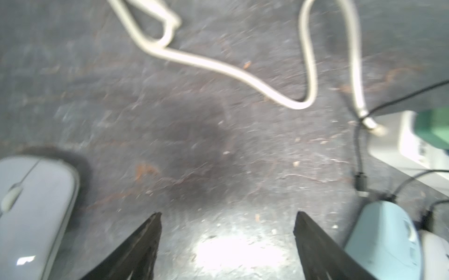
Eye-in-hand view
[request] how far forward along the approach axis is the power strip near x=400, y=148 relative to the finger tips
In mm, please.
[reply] ~74 mm
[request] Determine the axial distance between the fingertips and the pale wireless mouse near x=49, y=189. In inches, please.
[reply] ~0.7 in
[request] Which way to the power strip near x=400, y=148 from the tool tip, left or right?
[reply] Right
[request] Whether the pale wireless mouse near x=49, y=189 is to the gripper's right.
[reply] Nope
